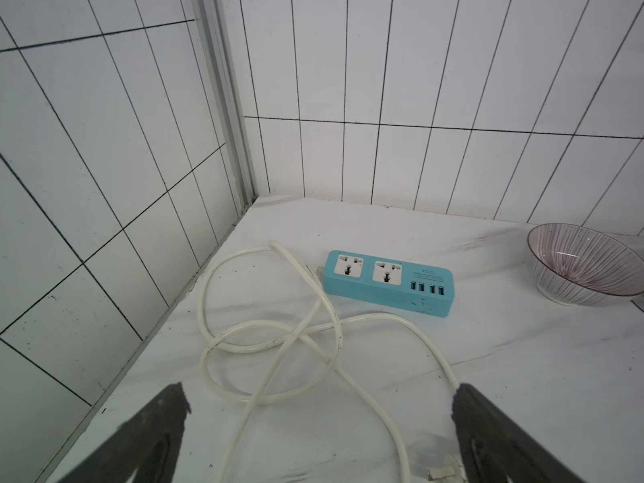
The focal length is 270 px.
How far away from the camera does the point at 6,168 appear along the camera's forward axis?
0.680 feet

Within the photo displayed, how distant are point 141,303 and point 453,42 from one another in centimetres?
51.0

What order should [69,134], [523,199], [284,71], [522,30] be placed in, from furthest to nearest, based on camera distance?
[523,199] > [284,71] > [522,30] > [69,134]

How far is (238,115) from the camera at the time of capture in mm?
460

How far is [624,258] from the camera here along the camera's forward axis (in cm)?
32.3

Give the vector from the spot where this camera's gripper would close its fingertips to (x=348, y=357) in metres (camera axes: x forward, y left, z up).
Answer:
(0.199, -0.032, -0.067)

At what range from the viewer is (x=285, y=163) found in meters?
0.500

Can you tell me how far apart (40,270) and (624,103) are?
662 millimetres

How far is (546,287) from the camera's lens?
32.3 centimetres

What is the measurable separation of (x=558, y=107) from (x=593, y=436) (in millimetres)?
352

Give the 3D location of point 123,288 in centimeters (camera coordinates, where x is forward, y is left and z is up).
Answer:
(32.5, 24.4, -5.5)

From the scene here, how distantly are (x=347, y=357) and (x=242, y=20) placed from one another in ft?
1.457

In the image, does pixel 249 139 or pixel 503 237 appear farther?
pixel 249 139

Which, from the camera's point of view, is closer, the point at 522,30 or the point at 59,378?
the point at 59,378

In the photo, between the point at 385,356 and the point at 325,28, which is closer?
the point at 385,356

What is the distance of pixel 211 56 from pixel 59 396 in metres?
0.437

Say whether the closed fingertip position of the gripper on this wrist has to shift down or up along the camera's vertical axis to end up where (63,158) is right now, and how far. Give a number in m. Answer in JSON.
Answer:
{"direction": "up", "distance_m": 0.123}

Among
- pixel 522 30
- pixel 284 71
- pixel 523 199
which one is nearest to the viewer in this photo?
pixel 522 30

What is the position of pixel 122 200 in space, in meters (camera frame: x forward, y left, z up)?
(0.310, 0.234, 0.045)

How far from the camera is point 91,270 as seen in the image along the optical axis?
283 mm

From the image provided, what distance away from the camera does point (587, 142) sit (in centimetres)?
37.9

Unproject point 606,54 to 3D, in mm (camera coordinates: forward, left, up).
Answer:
(324, -326, 202)

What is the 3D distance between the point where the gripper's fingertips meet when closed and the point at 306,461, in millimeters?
183

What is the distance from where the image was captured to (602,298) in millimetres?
285

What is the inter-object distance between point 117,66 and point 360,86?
0.301 m

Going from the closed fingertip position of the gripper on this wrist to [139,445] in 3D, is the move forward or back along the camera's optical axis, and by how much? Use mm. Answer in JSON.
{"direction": "back", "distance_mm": 25}

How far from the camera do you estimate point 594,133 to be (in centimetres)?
37.1
